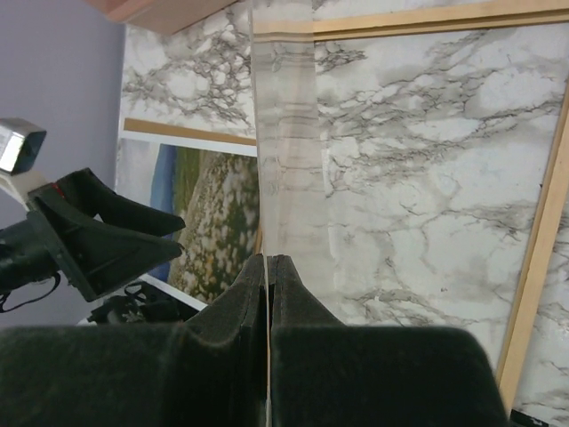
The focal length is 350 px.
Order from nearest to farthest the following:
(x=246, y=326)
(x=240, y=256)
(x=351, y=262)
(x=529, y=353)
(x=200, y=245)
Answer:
(x=246, y=326) < (x=529, y=353) < (x=351, y=262) < (x=240, y=256) < (x=200, y=245)

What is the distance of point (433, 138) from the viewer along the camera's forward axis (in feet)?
1.33

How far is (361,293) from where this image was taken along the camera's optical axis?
0.46 meters

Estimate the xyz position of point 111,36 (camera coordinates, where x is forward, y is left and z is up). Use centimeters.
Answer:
(75.2, 38.2, 38.9)

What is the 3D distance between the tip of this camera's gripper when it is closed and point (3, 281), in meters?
0.29

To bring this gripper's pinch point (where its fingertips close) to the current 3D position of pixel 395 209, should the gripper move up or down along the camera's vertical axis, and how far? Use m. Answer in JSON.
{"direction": "up", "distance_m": 0.027}

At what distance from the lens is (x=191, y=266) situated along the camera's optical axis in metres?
0.64

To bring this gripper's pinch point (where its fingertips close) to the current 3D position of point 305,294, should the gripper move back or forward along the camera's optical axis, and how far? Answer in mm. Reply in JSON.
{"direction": "back", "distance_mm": 52}

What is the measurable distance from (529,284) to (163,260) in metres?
0.36

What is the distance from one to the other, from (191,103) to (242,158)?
16.5 centimetres

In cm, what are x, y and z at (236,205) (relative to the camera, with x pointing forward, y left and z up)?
(56.9, 8.3, 1.5)

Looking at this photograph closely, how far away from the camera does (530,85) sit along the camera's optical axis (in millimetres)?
352

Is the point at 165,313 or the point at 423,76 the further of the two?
the point at 165,313

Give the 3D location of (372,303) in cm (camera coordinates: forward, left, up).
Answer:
(45.3, -11.1, -11.5)

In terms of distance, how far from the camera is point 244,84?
1.825ft

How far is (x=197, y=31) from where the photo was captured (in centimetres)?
61.1

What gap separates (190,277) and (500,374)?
488 millimetres

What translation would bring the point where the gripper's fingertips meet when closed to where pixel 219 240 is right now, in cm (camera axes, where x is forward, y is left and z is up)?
(44.7, 10.9, -2.3)

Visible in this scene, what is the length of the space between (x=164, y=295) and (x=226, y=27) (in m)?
0.49

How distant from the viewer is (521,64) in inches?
13.98

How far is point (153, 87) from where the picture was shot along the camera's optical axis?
0.68 m

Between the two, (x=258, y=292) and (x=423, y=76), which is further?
(x=423, y=76)

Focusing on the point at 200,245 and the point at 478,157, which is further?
the point at 200,245

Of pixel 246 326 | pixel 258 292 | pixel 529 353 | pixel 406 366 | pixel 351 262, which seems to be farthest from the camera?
pixel 351 262

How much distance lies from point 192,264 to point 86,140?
383mm

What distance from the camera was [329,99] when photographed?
1.561ft

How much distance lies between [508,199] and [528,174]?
31mm
